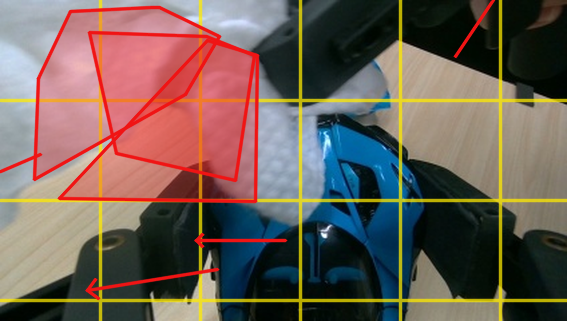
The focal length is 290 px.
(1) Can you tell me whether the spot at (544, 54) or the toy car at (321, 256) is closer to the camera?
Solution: toy car at (321, 256)
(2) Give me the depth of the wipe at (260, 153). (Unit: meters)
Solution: 0.074
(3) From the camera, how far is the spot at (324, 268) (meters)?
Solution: 0.075
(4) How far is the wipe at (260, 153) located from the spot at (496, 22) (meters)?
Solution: 0.087
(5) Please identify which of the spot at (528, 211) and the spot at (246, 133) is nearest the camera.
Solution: spot at (246, 133)
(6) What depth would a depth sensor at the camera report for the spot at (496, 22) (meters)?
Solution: 0.092
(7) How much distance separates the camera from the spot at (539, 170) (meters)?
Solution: 0.295
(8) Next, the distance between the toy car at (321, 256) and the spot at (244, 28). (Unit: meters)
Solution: 0.060
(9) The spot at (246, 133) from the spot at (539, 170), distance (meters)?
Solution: 0.352
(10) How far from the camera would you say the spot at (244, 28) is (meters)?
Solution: 0.069
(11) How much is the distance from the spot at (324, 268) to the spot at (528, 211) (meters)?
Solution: 0.284
